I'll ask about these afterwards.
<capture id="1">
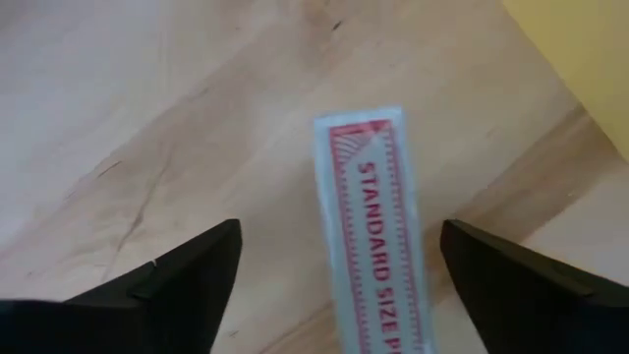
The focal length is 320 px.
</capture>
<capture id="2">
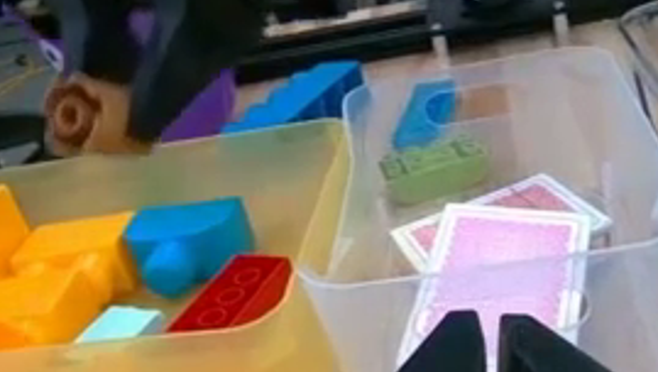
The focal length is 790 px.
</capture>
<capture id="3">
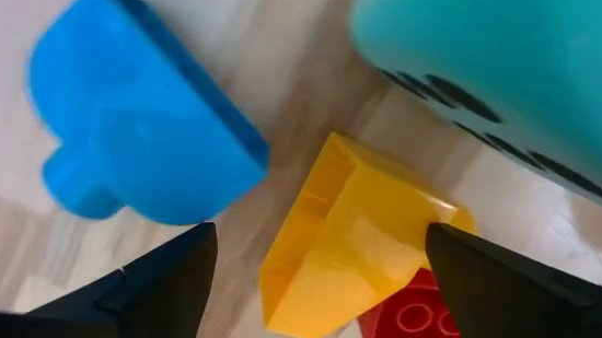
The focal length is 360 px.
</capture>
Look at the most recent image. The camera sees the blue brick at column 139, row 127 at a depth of 10 cm.
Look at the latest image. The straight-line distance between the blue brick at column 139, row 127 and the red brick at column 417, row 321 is 12 cm.
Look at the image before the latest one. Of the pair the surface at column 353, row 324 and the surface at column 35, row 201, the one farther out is the surface at column 35, row 201.
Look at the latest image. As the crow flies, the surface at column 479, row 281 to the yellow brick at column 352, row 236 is 3 cm.
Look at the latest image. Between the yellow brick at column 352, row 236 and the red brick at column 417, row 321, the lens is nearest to the yellow brick.
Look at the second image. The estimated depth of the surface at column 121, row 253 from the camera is 45 cm.
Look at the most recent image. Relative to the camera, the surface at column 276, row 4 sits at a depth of 11 cm.
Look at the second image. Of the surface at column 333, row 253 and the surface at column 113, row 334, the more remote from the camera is the surface at column 113, row 334.
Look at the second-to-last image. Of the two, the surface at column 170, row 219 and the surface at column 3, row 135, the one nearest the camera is the surface at column 170, row 219.
